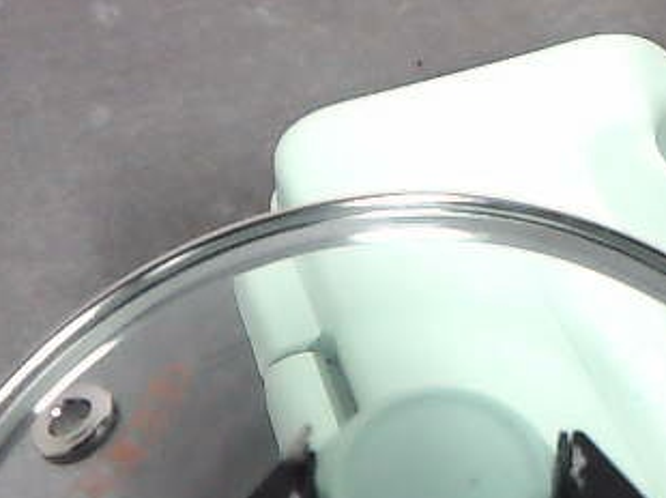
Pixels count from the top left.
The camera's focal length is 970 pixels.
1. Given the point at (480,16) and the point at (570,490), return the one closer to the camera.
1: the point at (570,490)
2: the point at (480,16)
1: the point at (570,490)
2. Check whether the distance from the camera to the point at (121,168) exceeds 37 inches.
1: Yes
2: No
2: No
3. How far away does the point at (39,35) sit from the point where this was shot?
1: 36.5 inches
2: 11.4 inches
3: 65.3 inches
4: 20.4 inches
4: 20.4 inches
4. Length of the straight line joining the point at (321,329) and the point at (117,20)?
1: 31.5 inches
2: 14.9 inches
2: 14.9 inches
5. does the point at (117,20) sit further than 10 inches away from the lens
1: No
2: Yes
2: Yes
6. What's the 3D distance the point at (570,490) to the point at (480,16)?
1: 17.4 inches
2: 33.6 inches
1: 17.4 inches
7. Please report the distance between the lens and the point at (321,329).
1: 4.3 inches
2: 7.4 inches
2: 7.4 inches
